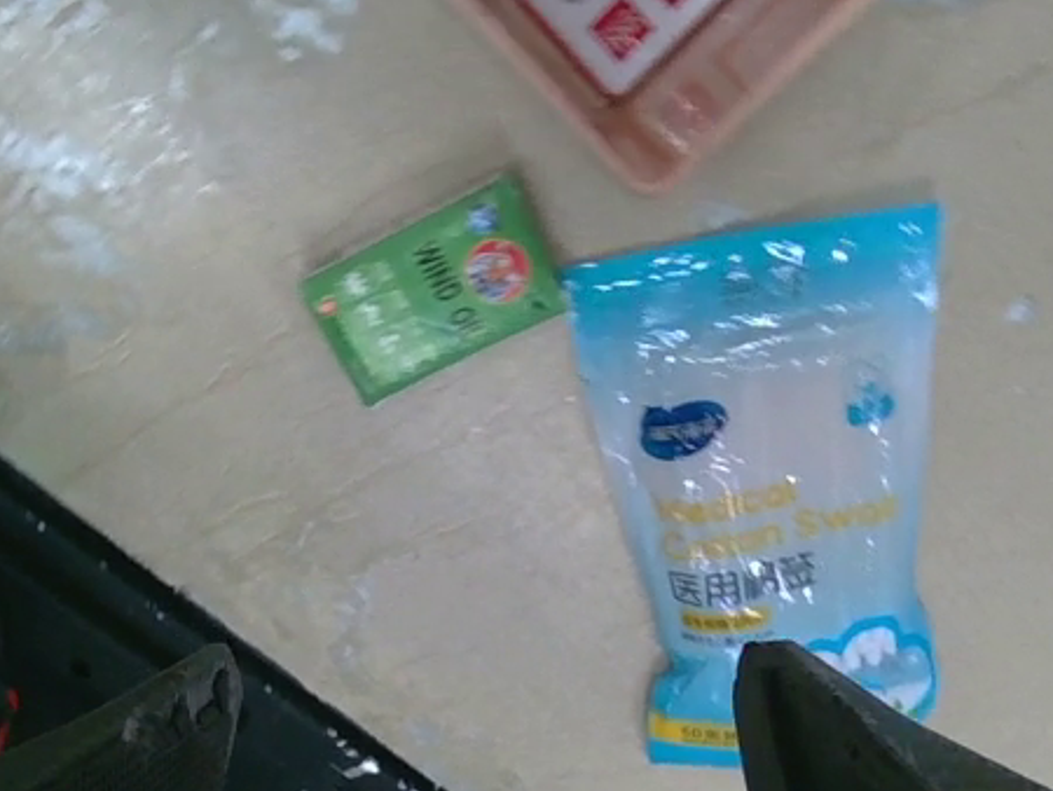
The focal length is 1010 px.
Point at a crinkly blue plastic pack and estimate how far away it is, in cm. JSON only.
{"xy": [752, 331], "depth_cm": 25.7}
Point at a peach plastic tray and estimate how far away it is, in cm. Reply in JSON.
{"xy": [656, 127], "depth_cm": 22.4}
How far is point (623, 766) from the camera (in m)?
0.332
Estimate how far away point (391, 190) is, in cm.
24.2
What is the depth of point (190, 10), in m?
0.221
